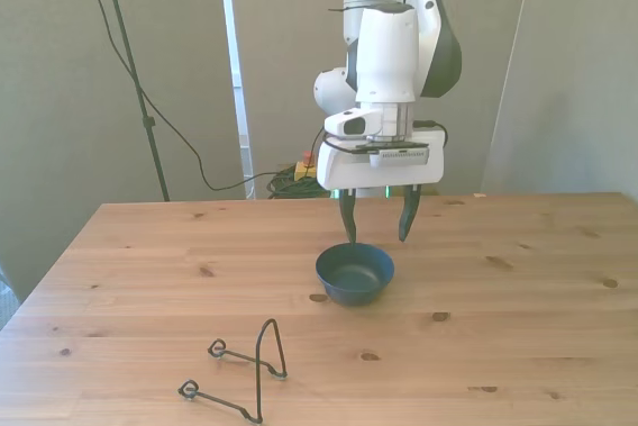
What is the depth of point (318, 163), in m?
0.665
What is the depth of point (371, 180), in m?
0.664
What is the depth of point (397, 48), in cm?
58.6
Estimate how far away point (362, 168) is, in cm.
65.5
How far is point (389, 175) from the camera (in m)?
0.668
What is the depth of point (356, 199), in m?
0.676
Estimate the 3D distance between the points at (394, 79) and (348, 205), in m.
0.191
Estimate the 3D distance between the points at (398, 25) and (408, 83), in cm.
7.7
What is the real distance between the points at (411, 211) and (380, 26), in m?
0.278
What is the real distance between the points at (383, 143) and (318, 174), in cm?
10.6
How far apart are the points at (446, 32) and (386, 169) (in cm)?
23.3
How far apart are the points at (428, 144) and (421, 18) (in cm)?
22.8
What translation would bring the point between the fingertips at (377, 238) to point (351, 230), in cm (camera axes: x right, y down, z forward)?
-4.7, -1.3, -2.6
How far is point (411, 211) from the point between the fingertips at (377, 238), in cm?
6.9
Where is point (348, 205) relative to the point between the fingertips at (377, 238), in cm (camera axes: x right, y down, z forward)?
-5.2, -5.2, -4.2
